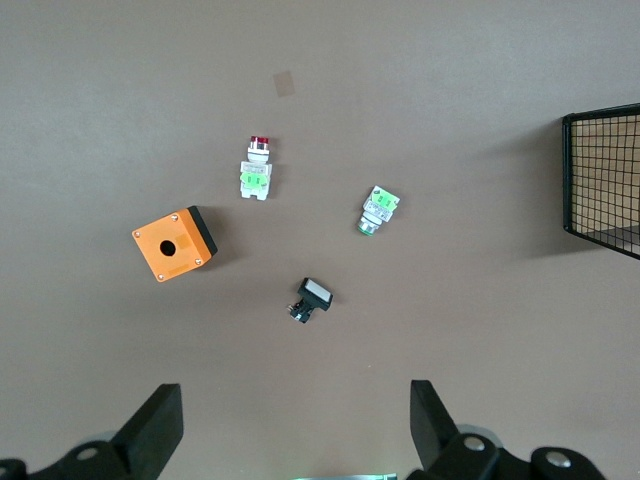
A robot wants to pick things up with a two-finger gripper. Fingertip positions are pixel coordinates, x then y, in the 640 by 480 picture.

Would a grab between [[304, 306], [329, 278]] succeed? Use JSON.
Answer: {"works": true}

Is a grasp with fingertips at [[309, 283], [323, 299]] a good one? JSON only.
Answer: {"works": false, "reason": "too_narrow"}

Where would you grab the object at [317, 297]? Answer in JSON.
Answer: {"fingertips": [[297, 276], [334, 307]]}

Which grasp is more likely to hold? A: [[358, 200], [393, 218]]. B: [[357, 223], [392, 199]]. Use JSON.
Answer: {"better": "A", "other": "finger_hits_object"}

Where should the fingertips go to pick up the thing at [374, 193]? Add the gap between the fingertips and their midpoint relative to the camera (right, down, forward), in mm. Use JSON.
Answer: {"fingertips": [[356, 201], [392, 221]], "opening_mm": 58, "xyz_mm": [72, -46, 539]}

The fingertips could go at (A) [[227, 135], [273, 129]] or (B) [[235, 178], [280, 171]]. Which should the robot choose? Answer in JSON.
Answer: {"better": "B", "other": "slips"}

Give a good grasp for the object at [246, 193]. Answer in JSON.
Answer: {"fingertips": [[237, 165], [279, 170]]}

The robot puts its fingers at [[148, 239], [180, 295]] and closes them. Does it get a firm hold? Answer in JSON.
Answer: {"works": false, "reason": "finger_hits_object"}

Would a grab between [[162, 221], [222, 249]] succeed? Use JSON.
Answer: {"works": false, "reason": "finger_hits_object"}

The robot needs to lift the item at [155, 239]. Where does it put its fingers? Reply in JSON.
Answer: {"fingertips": [[159, 214], [190, 272]]}

